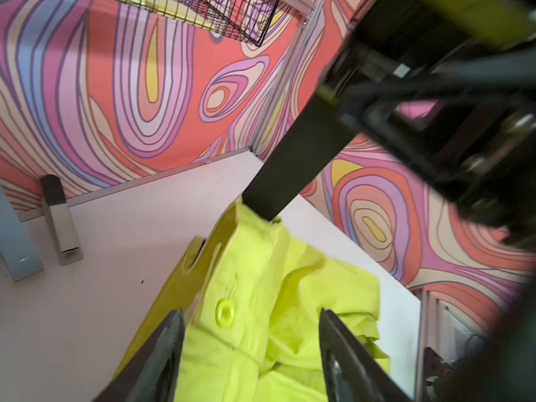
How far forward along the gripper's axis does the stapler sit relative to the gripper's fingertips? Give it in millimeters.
256
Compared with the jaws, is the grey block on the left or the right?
left
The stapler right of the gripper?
No.
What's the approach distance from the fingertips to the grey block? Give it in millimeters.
205
